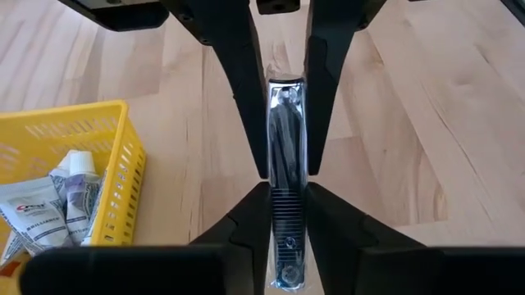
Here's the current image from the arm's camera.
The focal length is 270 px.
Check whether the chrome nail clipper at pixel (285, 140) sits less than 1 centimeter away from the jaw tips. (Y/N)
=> N.
